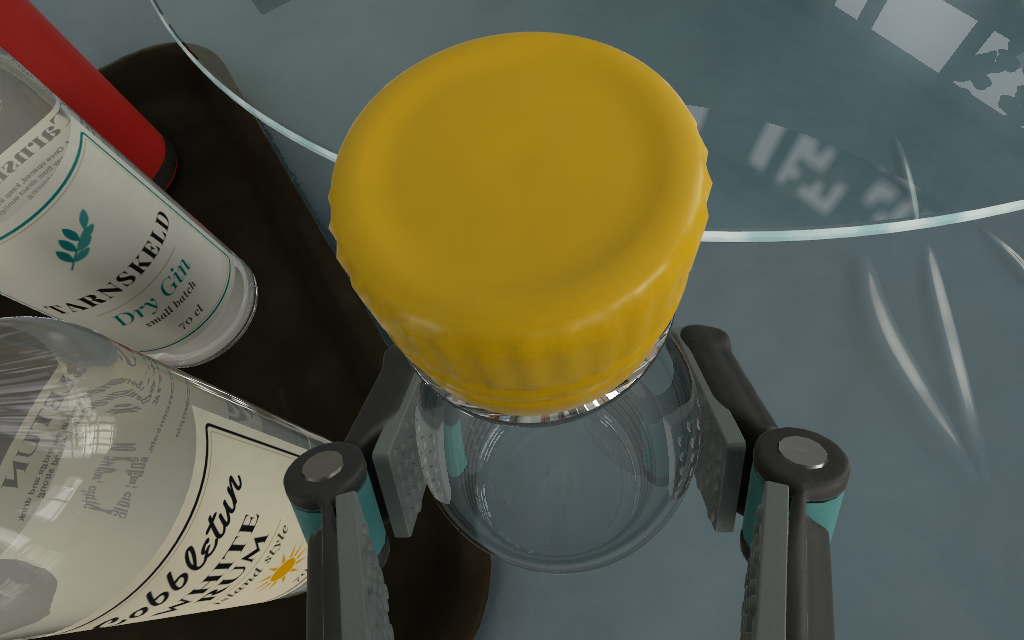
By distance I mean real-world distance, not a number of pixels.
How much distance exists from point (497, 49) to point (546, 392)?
0.030m

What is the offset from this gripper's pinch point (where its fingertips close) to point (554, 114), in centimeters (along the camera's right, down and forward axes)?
(-0.7, -3.6, -9.2)

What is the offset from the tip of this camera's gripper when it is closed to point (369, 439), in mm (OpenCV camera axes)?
(-40, 5, -25)

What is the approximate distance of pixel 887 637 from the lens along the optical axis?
242 mm

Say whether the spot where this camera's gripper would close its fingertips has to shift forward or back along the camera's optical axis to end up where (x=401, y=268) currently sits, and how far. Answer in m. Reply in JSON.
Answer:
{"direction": "back", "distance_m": 0.096}

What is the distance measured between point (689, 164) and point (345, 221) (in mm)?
26

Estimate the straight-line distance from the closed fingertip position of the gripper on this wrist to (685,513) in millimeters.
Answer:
176

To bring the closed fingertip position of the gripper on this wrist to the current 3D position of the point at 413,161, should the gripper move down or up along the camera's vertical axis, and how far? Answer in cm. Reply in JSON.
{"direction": "up", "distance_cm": 3.2}

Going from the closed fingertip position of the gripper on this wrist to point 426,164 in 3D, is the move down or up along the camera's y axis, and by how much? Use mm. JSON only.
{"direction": "up", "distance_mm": 32}

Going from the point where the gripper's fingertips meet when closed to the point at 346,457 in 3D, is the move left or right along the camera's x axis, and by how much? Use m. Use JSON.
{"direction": "left", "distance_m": 0.042}

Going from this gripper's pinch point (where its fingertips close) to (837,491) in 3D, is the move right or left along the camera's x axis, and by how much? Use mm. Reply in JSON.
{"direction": "right", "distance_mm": 42}

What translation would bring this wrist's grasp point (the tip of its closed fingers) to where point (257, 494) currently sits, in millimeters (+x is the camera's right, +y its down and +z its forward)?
(-98, 41, 50)

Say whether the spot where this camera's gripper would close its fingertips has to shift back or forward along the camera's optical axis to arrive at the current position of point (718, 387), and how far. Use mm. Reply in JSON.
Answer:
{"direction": "back", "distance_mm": 24}

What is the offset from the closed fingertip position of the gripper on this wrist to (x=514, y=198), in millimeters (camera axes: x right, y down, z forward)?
(-10, -28, -94)

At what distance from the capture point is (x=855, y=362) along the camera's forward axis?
0.292 meters

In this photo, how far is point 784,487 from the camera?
0.288 ft

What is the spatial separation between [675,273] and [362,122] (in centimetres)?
2.8

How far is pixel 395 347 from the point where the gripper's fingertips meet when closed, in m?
0.042

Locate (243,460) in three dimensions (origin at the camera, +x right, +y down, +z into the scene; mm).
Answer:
(-89, 47, 179)

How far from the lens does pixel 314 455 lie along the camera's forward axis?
103 millimetres
